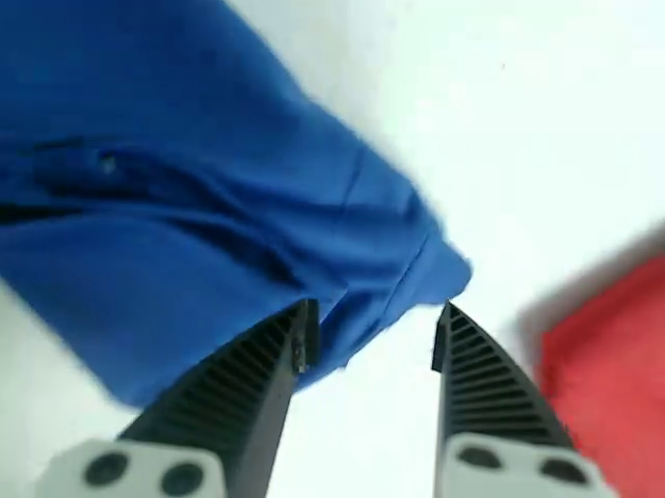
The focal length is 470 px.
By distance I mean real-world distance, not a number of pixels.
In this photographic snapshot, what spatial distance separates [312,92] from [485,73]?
2.51 inches

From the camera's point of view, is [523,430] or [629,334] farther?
[629,334]

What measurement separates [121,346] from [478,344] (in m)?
0.137

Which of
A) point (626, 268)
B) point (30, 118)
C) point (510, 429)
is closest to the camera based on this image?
point (510, 429)

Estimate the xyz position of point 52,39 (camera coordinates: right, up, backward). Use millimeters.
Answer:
(-95, 68, -152)

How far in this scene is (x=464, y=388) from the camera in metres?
0.093

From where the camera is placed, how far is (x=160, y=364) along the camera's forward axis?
18.3cm

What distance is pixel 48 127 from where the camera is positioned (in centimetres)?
15.7

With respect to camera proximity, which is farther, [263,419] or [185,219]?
[185,219]

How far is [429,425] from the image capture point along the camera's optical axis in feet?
0.684

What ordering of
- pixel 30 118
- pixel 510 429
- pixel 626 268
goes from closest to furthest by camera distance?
pixel 510 429
pixel 30 118
pixel 626 268

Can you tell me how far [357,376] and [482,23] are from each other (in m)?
0.145

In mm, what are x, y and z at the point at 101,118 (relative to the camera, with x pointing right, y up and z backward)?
(-82, 44, -159)

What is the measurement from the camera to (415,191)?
0.588 ft

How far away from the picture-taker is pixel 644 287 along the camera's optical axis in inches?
7.30

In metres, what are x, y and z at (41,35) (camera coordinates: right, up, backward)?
(-0.098, 0.069, -0.151)

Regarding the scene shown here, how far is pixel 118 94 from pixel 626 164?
0.620 feet

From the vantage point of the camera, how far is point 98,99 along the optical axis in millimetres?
158

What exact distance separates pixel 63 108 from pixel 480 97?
0.476 feet

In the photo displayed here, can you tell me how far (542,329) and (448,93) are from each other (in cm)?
10.6

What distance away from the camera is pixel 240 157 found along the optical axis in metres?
0.164

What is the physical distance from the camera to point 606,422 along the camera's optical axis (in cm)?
18.2
